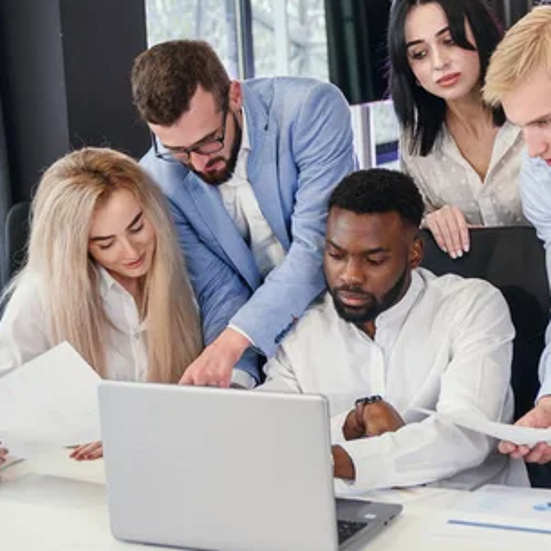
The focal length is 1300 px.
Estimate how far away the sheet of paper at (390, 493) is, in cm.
204.1
